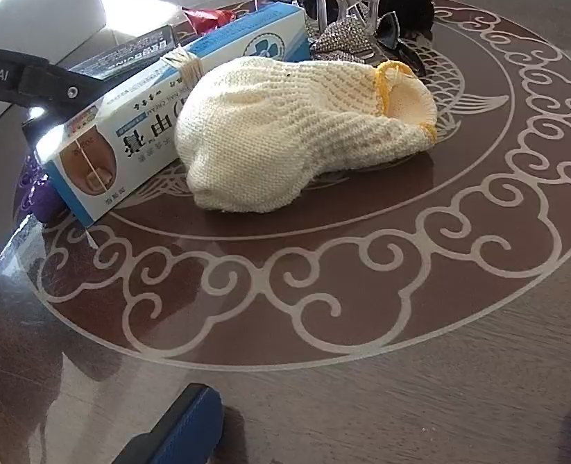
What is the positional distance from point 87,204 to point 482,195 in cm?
16.6

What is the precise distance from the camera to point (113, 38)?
377mm

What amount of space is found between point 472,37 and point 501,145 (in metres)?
0.118

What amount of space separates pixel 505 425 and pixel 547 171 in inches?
4.28

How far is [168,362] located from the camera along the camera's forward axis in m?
0.133

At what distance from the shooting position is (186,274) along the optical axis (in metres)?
0.155

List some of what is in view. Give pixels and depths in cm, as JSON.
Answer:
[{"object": "cream knitted pouch", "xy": [303, 129], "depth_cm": 14.8}]

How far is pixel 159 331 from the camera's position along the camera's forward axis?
14.2 centimetres

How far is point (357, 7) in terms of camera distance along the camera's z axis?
19.8 centimetres

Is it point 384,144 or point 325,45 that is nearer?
point 384,144

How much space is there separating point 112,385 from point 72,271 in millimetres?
62

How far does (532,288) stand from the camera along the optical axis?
0.392ft

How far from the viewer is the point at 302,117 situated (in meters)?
0.148

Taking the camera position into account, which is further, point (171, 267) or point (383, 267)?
point (171, 267)

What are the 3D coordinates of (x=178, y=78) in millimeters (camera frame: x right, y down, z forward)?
(-50, -67, 178)

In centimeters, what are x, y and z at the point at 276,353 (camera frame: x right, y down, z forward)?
(-0.4, 3.6, 12.7)

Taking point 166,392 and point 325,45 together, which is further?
point 325,45

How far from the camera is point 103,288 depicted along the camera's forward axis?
0.161m
